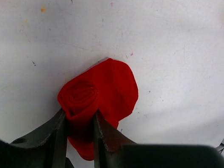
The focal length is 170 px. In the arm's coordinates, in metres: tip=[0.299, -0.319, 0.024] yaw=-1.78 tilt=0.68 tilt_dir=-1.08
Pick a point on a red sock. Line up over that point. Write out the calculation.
Red sock: pixel (95, 88)
Spot straight below the gripper: (81, 110)
Error right in the image ≈ 0.014 m
Error up in the image ≈ 0.019 m
Image right, in the arm's axes = (cos(yaw), sin(yaw)) = (cos(-1.78), sin(-1.78)) = (-0.208, -0.978)
Image up, in the arm's axes = (-sin(yaw), cos(yaw)) = (0.978, -0.208)
Move = error right * image right + error up * image up = 0.014 * (-0.208, -0.978) + 0.019 * (0.978, -0.208) = (0.016, -0.018) m
Goal = tip + move = (0.299, -0.319) + (0.016, -0.018) = (0.315, -0.337) m
Distance to move = sqrt(0.016^2 + (-0.018)^2) = 0.024 m
Lined up to begin with (within 0.02 m)? 0.024 >= 0.02, so no
